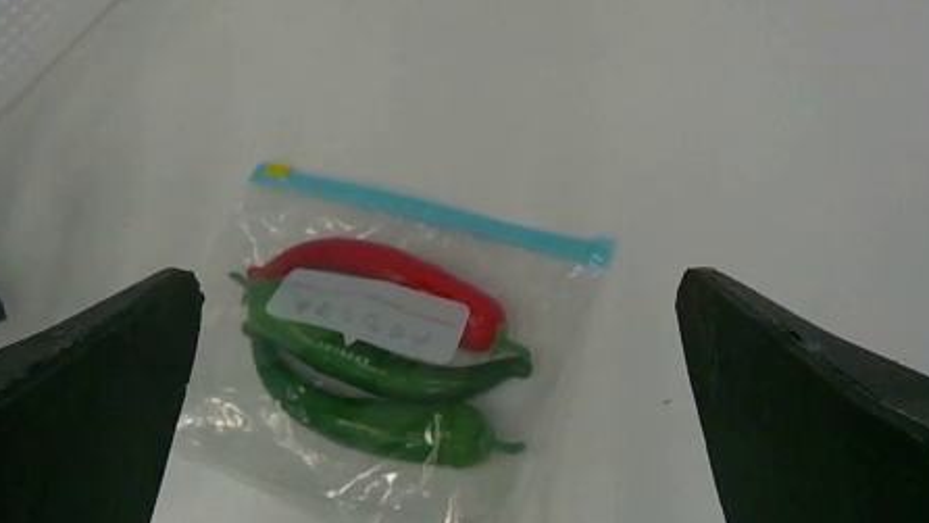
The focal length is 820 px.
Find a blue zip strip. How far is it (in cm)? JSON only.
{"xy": [573, 248], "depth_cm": 46.0}
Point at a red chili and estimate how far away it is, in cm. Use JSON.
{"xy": [346, 257], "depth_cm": 45.8}
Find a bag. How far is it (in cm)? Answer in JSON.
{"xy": [388, 340], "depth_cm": 42.5}
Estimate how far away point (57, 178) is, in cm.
55.5
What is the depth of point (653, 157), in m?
0.473
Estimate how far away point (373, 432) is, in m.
0.416
